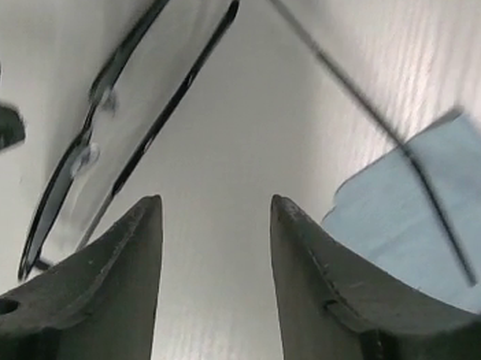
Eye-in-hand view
end effector lateral offset to the sunglasses near 105,96 = Left 4 cm.
depth of the sunglasses near 105,96 = 22 cm.
